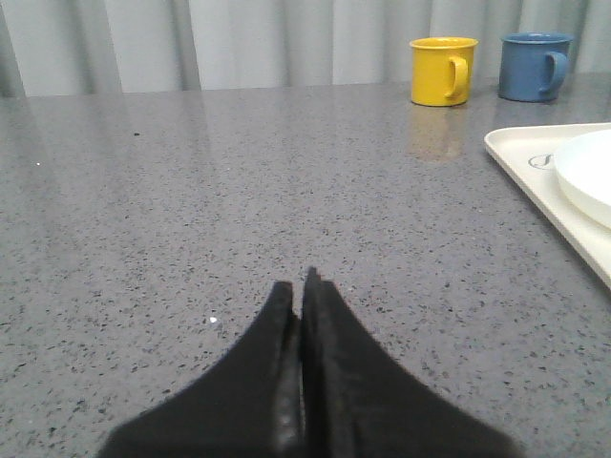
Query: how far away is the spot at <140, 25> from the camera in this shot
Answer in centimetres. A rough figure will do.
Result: 66
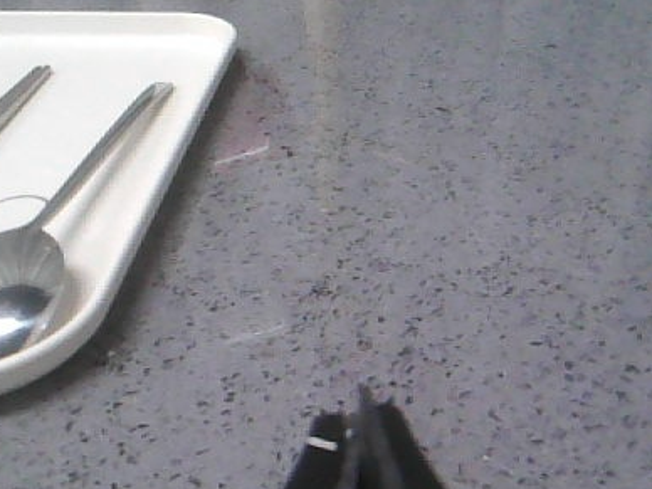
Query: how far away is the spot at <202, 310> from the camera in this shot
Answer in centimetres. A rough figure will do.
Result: 23
